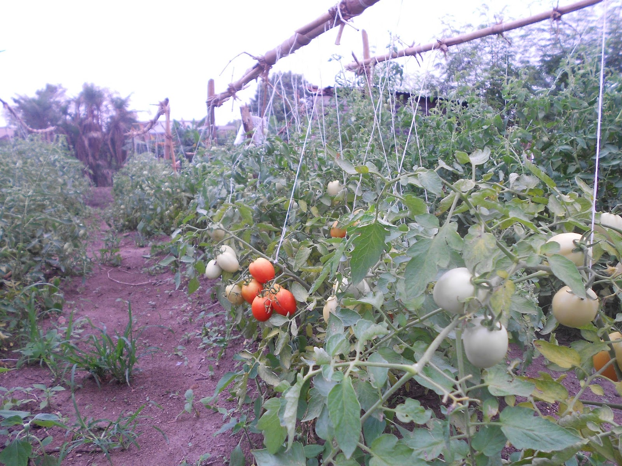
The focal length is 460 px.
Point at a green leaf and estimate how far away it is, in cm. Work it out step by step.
Pixel: (534, 430)
Opposite edges: (499, 419), (580, 441)
Apparent span = √((580 - 499)² + (441 - 419)²) = 84 px
Actual span ≈ 11.8 cm
Depth = focal length · actual span / apparent span = 460 · 11.8 / 84 = 64.6 cm
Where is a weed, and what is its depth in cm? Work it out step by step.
Pixel: (109, 352)
Opposite edges: (69, 365), (158, 348)
Apparent span = √((158 - 69)² + (365 - 348)²) = 91 px
Actual span ≈ 32.0 cm
Depth = focal length · actual span / apparent span = 460 · 32.0 / 91 = 161.8 cm
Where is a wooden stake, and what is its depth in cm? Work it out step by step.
Pixel: (169, 139)
Opposite edges: (166, 102), (173, 171)
Apparent span = √((173 - 166)² + (171 - 102)²) = 69 px
Actual span ≈ 70.1 cm
Depth = focal length · actual span / apparent span = 460 · 70.1 / 69 = 467.3 cm
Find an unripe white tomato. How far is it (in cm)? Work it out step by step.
Pixel: (484, 343)
Opposite edges: (469, 323), (498, 362)
Apparent span = √((498 - 469)² + (362 - 323)²) = 49 px
Actual span ≈ 6.7 cm
Depth = focal length · actual span / apparent span = 460 · 6.7 / 49 = 62.9 cm
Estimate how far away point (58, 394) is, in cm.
155.6
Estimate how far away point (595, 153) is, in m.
1.539
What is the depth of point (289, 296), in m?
1.114
